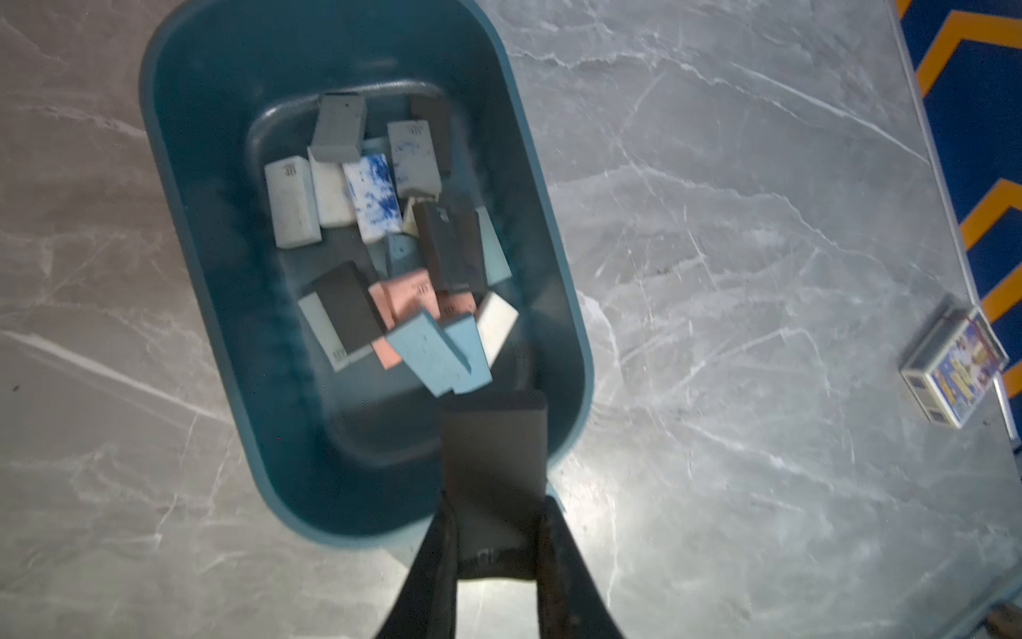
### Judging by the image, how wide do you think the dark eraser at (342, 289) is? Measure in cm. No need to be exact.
3cm

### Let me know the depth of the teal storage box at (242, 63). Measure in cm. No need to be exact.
18cm

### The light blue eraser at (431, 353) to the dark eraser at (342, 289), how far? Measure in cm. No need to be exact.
6cm

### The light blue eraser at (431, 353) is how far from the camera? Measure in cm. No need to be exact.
19cm

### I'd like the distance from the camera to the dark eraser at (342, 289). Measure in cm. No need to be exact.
20cm

